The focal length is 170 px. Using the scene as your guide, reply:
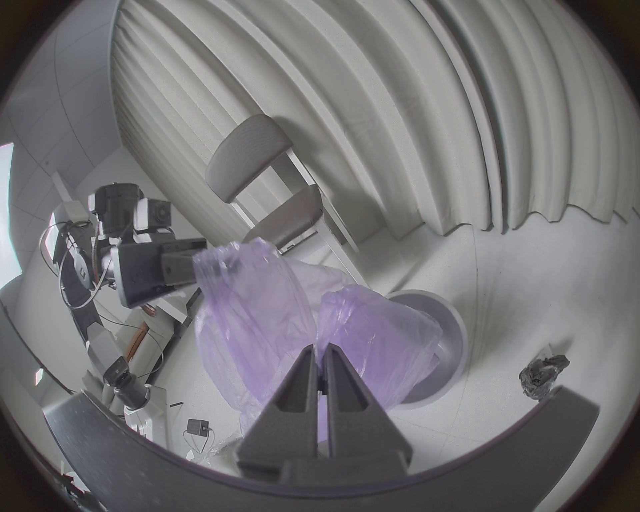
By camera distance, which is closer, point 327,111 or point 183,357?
point 327,111

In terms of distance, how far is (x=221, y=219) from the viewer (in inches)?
64.48

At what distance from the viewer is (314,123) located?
0.598 meters

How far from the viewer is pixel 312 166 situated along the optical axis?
69.3cm

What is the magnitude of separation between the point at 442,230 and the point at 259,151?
0.792m

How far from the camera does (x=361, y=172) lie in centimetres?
63.7

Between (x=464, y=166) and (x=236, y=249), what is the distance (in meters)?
0.671

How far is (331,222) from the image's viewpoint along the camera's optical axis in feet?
2.935

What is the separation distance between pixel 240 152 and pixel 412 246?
2.695ft

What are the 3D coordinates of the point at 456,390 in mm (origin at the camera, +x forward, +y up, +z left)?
(288, -334, -342)

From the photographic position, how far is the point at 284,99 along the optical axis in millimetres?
527

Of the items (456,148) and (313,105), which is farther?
(313,105)

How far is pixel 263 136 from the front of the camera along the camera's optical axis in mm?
556

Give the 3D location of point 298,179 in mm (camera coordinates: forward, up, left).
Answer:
(821, 389, 106)

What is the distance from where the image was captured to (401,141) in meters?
0.484

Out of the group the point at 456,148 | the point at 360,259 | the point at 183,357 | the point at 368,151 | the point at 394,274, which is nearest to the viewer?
the point at 456,148

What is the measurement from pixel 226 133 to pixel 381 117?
800mm

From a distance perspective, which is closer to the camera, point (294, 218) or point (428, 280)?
point (294, 218)

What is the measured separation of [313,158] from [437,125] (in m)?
0.489

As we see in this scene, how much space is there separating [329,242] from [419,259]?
17.15 inches

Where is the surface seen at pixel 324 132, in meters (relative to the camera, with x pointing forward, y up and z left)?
(0.622, 0.516, -0.018)

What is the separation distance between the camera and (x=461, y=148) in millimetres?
382

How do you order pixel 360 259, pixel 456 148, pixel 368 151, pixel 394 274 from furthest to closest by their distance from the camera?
pixel 360 259
pixel 394 274
pixel 368 151
pixel 456 148
